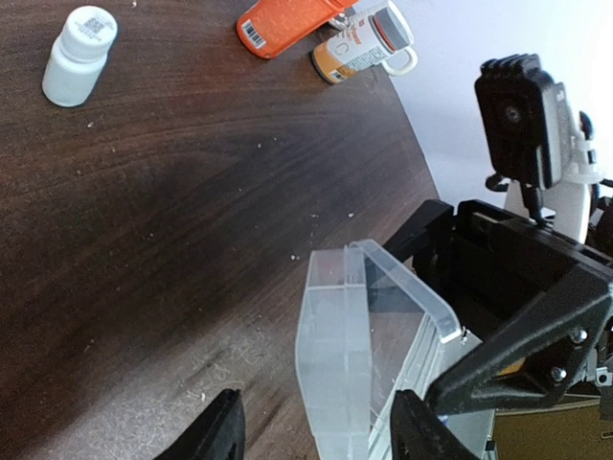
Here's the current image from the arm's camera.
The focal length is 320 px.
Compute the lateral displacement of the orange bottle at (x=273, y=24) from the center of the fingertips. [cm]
left by 3.9 centimeters
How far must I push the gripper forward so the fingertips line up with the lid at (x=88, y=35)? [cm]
~5.8 centimeters
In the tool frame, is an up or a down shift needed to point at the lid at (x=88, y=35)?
up
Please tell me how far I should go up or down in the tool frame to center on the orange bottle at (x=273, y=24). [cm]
up by 15.8 centimeters
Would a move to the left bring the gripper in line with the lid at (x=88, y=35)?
yep
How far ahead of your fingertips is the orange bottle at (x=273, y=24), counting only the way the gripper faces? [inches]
~8.7 inches
